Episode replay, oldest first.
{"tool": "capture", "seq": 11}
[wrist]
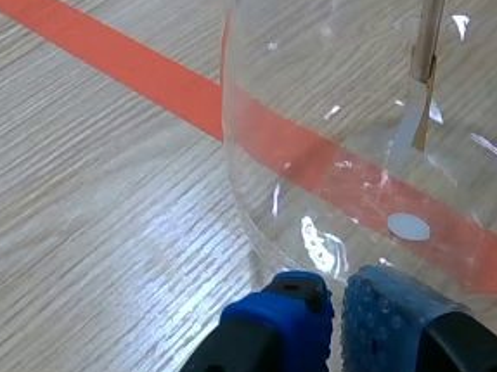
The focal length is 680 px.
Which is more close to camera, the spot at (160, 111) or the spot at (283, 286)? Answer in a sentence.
I'd say the spot at (283, 286).
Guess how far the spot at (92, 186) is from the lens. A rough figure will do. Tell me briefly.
21 cm from the camera.
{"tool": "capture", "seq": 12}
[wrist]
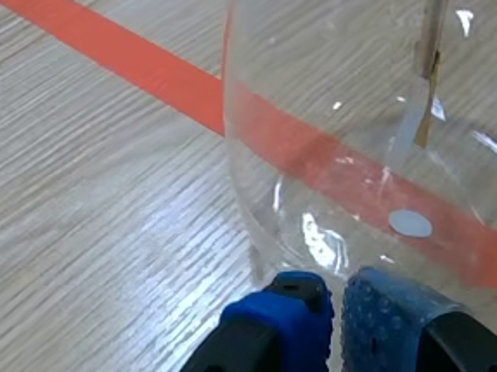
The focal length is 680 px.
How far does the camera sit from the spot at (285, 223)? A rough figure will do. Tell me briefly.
About 22 cm from the camera.
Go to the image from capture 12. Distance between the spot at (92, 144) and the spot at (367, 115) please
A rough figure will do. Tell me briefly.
Around 10 cm, point to point.
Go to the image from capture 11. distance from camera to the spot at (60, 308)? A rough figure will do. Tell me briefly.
Estimated at 18 cm.
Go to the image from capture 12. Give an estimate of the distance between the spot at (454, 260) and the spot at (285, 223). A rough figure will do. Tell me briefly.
About 6 cm apart.
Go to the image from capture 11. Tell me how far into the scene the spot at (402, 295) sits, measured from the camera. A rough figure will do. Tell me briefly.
Close to 13 cm.
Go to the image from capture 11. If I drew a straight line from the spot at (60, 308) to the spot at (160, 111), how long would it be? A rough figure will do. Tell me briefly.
roughly 8 cm
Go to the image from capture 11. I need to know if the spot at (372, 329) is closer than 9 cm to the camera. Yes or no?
No.
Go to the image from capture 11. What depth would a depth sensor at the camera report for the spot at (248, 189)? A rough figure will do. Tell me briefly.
Somewhere near 20 cm.
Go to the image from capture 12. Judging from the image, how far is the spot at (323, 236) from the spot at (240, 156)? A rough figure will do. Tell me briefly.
About 4 cm apart.
